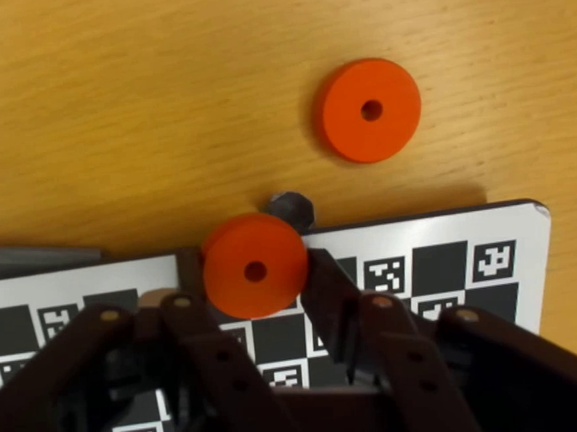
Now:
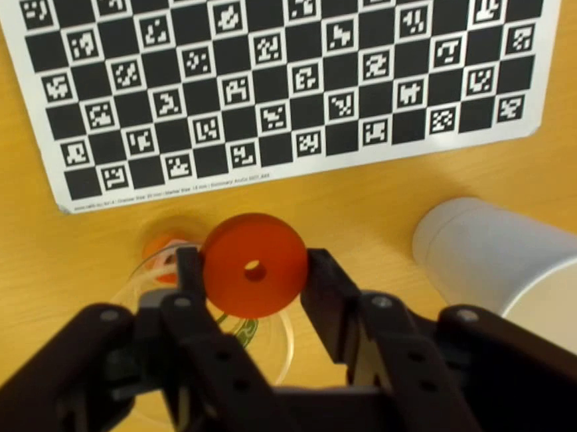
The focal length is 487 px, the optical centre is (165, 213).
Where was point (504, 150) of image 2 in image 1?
out of view
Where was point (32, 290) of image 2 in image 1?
out of view
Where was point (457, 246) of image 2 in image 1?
out of view
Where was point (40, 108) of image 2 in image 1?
out of view
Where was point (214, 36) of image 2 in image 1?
out of view
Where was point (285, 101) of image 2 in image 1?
out of view
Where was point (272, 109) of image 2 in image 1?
out of view
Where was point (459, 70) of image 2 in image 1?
out of view
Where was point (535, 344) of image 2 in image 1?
on the gripper
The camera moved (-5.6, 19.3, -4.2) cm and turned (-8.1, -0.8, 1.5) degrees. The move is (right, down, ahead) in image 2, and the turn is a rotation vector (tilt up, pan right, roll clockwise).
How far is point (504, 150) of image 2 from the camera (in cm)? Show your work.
Same point in image 1: out of view, so can't triangulate
Estimated depth ≈ 30.9 cm
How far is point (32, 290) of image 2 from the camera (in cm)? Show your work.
Same point in image 1: out of view, so can't triangulate
Estimated depth ≈ 33.9 cm
